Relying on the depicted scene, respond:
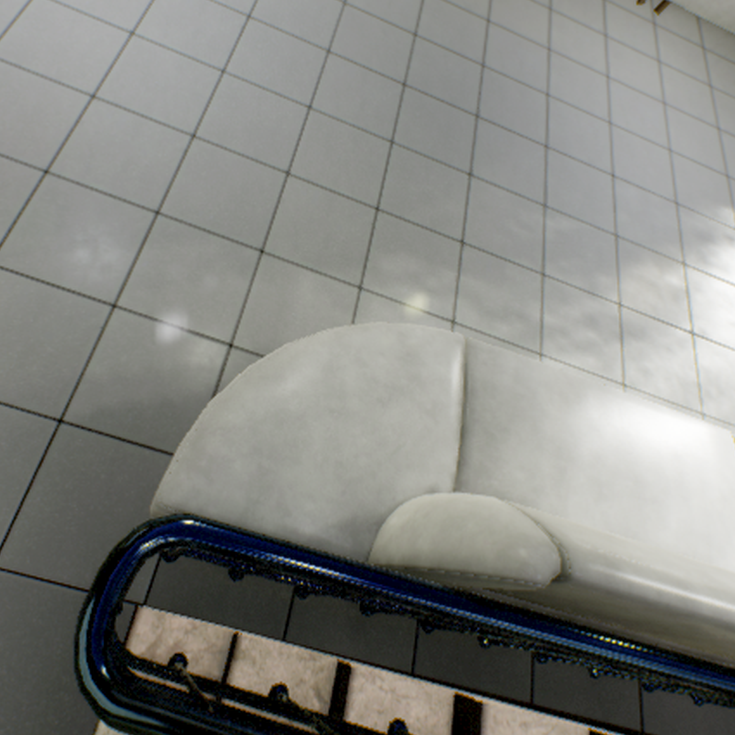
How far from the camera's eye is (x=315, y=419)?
5.41ft

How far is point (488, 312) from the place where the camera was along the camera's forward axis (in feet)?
9.50

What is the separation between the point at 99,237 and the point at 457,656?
7.22ft

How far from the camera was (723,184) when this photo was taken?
13.6 ft

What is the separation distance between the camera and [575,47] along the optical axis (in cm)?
410

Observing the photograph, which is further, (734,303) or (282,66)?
(734,303)

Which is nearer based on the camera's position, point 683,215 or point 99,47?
point 99,47

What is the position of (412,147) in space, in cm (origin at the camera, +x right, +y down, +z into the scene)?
(25, -127, 311)

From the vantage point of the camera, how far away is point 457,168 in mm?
3181

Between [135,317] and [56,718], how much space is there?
1.35 meters

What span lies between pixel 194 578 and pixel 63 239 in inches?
56.8

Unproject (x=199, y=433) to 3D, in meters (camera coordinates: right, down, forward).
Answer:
(-0.48, 0.18, 1.56)

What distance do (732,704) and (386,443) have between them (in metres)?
1.76

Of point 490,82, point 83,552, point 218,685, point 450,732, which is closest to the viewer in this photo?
point 218,685

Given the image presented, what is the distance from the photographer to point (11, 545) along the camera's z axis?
1.78 m

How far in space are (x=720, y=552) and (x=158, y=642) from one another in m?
1.87

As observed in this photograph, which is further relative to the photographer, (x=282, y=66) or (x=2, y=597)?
(x=282, y=66)

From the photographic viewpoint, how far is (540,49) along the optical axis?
12.9ft

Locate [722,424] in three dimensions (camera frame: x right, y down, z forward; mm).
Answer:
(1887, 285, 3244)

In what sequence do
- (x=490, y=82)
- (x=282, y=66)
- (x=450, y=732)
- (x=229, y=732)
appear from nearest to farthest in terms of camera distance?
(x=229, y=732) < (x=450, y=732) < (x=282, y=66) < (x=490, y=82)

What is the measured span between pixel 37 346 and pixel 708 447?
257cm

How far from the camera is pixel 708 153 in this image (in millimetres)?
4213

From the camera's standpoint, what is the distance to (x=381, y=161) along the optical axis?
2.98 meters
